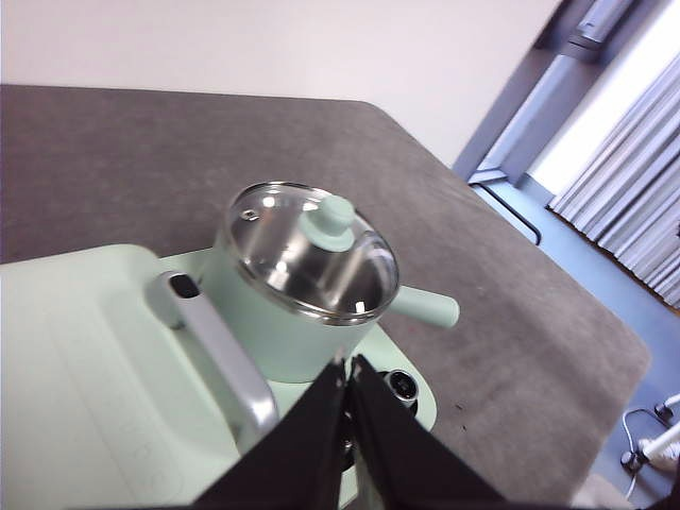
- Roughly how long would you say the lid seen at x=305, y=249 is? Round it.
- 15 cm
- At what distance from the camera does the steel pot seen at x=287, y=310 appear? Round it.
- 35 cm
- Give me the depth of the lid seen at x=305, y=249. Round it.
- 38 cm
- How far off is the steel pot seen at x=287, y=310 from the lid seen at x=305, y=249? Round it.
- 6 cm
